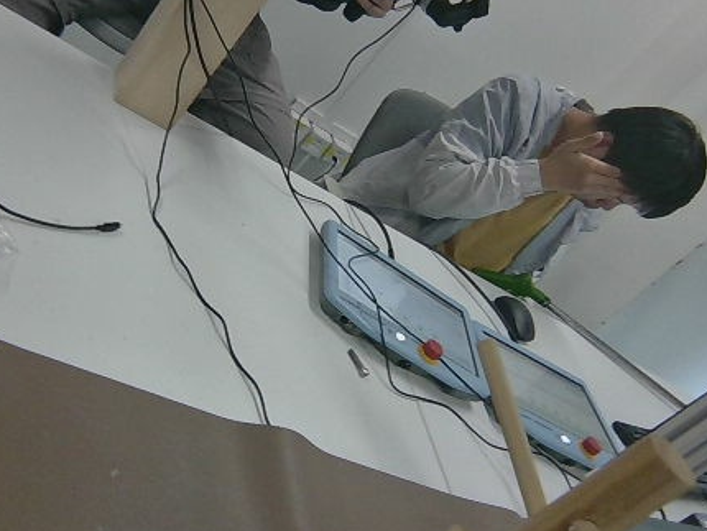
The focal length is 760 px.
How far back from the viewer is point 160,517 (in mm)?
477

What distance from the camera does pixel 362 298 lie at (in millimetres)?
969

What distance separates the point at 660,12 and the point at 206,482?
9.977ft

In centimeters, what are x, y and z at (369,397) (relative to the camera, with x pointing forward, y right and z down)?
(86.2, 1.7, 14.6)

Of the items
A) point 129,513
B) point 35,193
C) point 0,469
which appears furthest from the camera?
point 35,193

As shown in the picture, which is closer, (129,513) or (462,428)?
(129,513)

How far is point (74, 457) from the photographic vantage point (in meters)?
0.464

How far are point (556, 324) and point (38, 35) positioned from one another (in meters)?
1.029

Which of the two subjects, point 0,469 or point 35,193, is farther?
point 35,193

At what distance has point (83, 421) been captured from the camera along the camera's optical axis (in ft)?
1.617

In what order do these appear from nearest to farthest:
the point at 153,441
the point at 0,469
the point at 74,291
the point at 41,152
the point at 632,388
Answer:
the point at 0,469
the point at 153,441
the point at 74,291
the point at 41,152
the point at 632,388

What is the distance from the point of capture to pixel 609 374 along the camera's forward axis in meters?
1.439

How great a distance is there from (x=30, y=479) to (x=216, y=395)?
0.240 metres

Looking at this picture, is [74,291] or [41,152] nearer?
[74,291]

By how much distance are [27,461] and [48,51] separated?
62.8 cm

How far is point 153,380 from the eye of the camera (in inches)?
24.06

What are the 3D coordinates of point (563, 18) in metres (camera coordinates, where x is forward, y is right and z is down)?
(2.976, 0.802, -0.948)

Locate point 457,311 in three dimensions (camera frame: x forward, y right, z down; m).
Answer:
(1.114, 0.149, 0.066)

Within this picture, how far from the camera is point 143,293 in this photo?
0.716 metres

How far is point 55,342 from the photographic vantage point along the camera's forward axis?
0.561 metres

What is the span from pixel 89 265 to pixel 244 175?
1.183 ft

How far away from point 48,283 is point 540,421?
716 mm

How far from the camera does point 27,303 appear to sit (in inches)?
23.01
